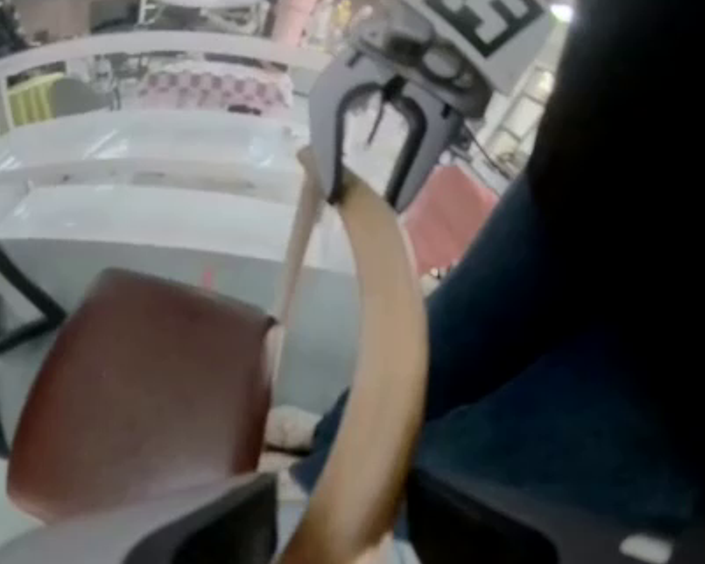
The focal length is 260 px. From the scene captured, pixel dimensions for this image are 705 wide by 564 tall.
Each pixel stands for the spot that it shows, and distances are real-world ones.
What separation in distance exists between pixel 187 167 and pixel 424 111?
88.7 centimetres

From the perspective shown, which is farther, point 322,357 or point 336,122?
point 322,357

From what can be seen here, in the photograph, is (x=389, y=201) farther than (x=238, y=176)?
No

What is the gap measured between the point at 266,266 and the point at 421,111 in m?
0.987

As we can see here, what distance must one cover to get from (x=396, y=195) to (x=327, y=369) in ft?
2.754

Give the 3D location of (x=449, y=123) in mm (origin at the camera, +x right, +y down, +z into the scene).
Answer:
(65, -110, 172)

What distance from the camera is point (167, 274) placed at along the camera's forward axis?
874 mm

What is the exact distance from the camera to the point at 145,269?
0.849 meters

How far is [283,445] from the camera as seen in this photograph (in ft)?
1.941

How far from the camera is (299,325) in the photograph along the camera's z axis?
39.40 inches

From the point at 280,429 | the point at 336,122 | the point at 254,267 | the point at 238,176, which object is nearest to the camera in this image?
the point at 336,122

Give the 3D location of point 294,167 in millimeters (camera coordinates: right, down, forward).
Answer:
(-200, -412, 928)

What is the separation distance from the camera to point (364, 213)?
0.172m

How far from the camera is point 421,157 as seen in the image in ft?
0.603

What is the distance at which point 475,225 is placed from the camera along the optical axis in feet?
3.356

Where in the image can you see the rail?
(363, 401)

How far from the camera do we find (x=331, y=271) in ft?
4.104

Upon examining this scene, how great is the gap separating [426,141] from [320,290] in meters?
1.003
